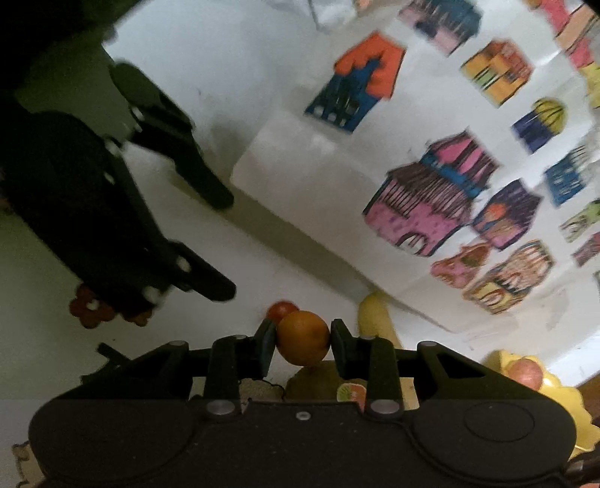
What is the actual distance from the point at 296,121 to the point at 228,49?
2.92 inches

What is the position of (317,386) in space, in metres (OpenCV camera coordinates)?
(0.009, 0.075, 0.153)

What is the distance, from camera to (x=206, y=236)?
21.6 cm

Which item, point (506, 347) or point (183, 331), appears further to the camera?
point (506, 347)

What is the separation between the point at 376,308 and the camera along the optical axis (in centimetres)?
25.1

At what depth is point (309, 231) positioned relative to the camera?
0.221 meters

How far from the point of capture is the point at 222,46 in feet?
0.489

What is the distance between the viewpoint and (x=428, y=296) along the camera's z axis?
0.822 ft

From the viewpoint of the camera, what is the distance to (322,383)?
0.154 metres

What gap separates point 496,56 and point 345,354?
202 millimetres

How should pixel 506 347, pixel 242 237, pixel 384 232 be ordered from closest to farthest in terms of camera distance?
pixel 384 232, pixel 242 237, pixel 506 347

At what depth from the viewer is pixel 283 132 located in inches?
7.26

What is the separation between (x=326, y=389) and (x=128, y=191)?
14.3cm

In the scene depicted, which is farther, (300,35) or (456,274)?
(456,274)

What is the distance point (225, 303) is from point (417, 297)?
0.176 m

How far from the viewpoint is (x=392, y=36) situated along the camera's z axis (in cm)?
12.8

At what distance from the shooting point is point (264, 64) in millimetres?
156

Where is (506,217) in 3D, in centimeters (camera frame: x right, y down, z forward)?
(16.8, -3.4, 18.5)

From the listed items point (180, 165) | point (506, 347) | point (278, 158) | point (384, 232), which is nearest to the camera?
point (180, 165)

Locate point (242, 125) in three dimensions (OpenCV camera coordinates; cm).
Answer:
(-4.5, -9.9, 18.8)

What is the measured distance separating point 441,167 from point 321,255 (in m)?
0.127

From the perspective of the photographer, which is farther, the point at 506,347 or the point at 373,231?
the point at 506,347

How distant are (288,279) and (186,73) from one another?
0.624ft
